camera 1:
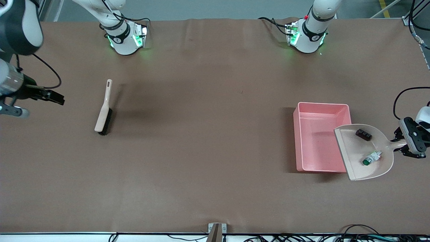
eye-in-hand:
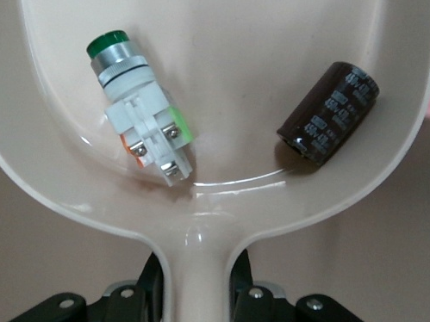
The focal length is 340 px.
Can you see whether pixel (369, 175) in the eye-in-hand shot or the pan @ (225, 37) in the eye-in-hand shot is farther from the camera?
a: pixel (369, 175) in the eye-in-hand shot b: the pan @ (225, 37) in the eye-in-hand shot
b: the pan @ (225, 37) in the eye-in-hand shot
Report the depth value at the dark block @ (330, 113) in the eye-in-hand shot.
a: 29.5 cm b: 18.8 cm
b: 18.8 cm
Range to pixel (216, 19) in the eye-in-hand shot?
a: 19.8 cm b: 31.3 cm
a: 19.8 cm
